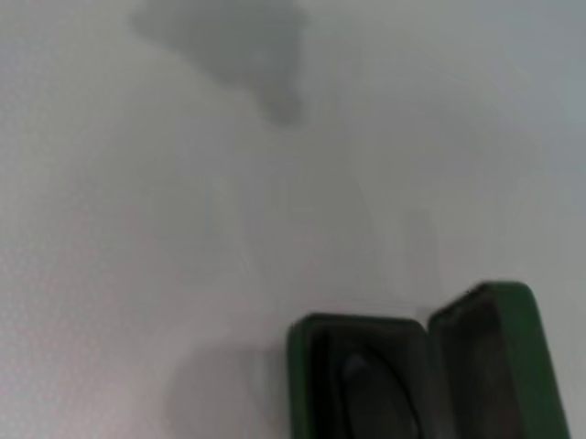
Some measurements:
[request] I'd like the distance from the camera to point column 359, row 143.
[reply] Point column 359, row 143 sits about 24.7 centimeters away.
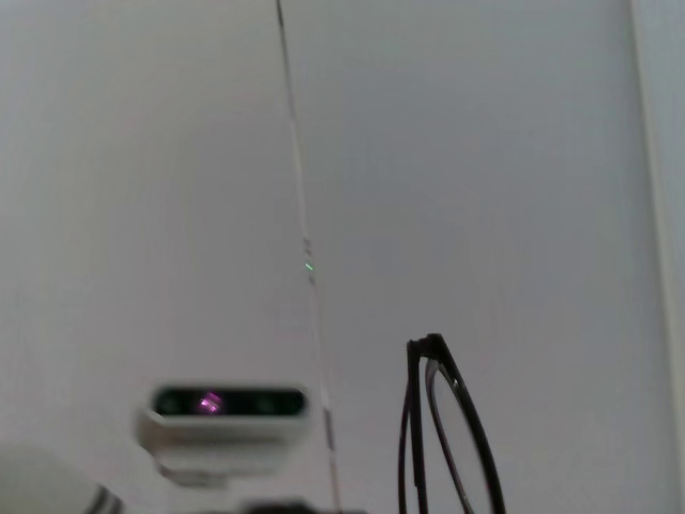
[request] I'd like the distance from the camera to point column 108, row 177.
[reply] Point column 108, row 177 sits about 68.5 centimeters away.
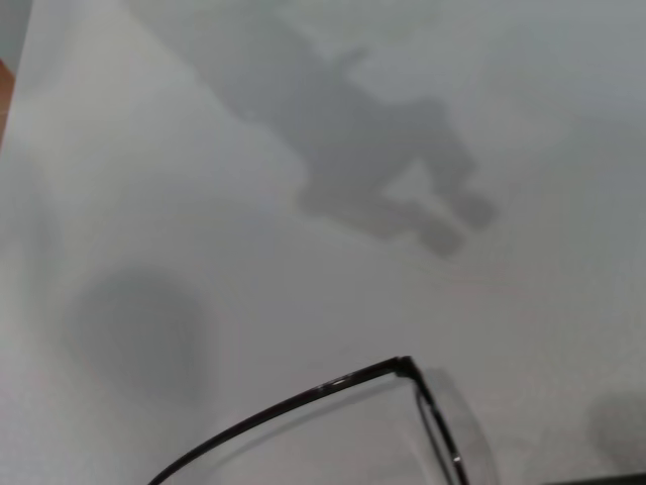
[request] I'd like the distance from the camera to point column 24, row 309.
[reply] Point column 24, row 309 sits about 33.3 centimeters away.
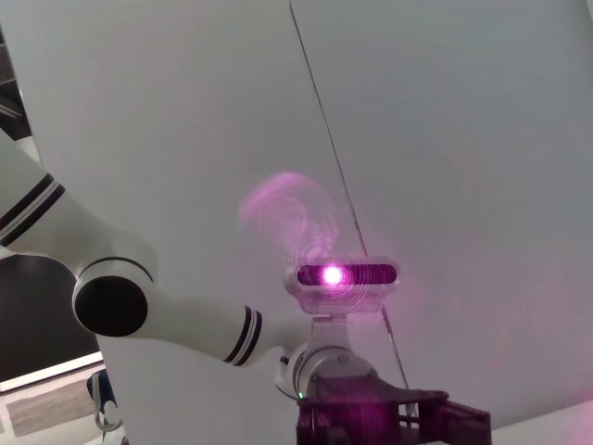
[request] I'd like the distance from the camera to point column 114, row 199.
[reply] Point column 114, row 199 sits about 78.9 centimeters away.
